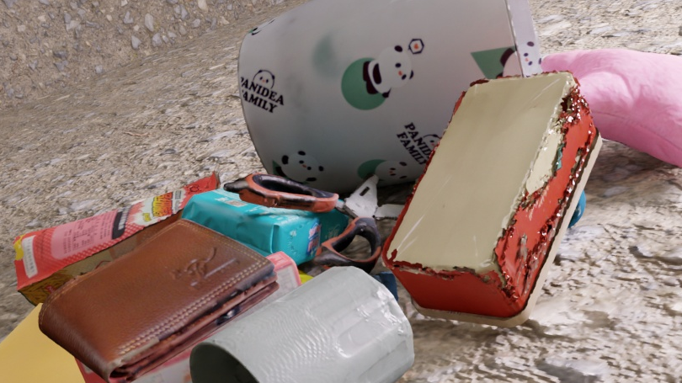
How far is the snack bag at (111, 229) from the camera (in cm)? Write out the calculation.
Edge pixels: (18, 291), (216, 173)
Real size ≈ 22.0 cm
Size in the image = √((216 - 18)² + (291 - 173)²) = 230 px
Focal length ≈ 770 px
Depth = focal length · real size / size in the image = 770 · 22.0 / 230 = 73.7 cm
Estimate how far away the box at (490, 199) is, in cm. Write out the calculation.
Edge pixels: (555, 72), (441, 319)
Real size ≈ 18.0 cm
Size in the image = √((555 - 441)² + (319 - 72)²) = 272 px
Depth = focal length · real size / size in the image = 770 · 18.0 / 272 = 51.0 cm
